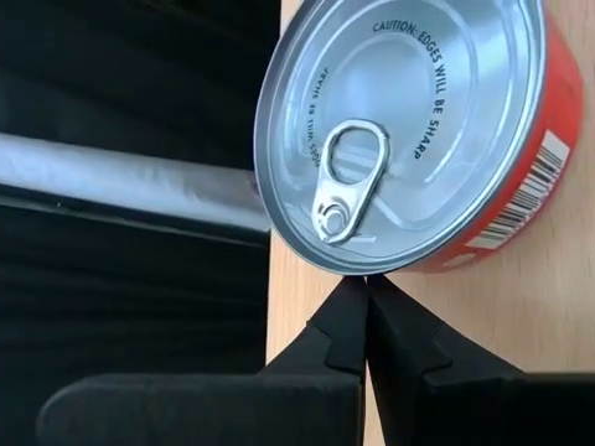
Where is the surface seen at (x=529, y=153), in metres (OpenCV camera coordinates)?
(0.049, -0.015, 0.081)

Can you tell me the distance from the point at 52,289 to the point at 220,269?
1.351 feet

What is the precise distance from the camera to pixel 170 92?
1030mm

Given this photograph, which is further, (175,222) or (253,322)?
(253,322)

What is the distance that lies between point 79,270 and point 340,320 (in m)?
0.96

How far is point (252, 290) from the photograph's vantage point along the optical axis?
122.0cm

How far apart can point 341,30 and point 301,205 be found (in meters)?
0.05

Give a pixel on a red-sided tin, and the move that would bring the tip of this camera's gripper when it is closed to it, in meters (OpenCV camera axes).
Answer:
(414,130), offset (0.011, -0.043, -0.010)

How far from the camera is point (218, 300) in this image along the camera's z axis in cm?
113.6

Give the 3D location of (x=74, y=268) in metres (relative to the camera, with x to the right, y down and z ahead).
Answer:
(-0.480, 0.098, 0.896)

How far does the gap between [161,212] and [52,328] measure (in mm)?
339

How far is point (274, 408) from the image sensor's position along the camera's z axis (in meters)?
0.04

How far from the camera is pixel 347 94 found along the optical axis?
0.375ft

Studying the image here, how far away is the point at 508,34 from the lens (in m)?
0.08

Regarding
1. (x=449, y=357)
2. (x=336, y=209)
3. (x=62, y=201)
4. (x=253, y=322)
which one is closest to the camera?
(x=449, y=357)

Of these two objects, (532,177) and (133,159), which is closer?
(532,177)

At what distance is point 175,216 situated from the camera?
1.06 metres

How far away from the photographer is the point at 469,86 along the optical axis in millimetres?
90
